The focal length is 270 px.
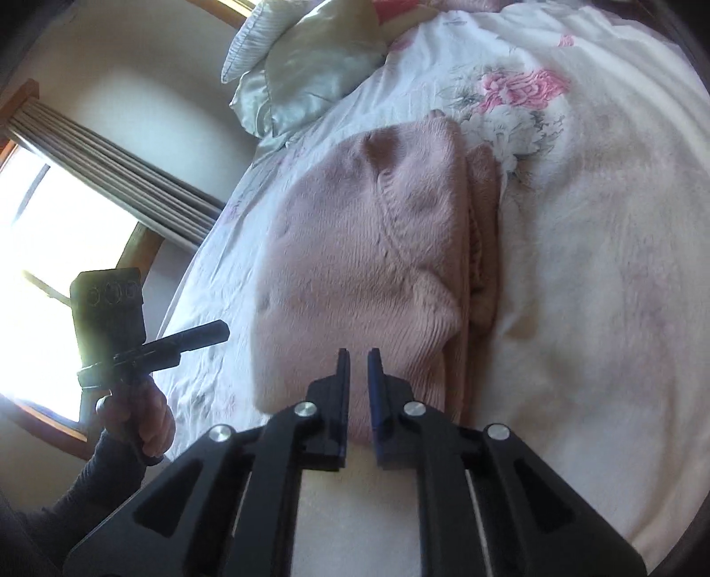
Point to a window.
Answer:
(44, 222)

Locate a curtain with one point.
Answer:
[116, 165]

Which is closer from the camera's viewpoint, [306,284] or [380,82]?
[306,284]

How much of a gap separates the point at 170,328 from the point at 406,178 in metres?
0.853

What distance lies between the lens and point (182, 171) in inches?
51.83

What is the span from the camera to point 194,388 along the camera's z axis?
459mm

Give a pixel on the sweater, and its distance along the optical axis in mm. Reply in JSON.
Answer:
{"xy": [363, 248], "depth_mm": 180}

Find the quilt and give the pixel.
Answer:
[599,266]

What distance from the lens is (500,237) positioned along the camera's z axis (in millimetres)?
158

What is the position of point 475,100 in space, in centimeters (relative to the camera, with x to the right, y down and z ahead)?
(13.1, -20.9, 22.4)

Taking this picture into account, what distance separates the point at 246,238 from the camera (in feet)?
1.866

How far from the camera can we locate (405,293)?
6.07 inches

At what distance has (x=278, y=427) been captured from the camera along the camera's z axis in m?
0.070

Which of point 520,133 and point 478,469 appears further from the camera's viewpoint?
point 520,133

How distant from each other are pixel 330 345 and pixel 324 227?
0.322 ft

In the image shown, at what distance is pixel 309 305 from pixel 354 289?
0.039 metres

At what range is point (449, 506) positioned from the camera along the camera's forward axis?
42 millimetres

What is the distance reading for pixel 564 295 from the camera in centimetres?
11.8

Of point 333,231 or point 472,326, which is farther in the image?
point 333,231

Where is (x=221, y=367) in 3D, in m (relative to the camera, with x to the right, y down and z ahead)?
(-0.221, 0.126, 0.393)

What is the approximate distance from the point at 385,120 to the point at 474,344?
12.91 inches
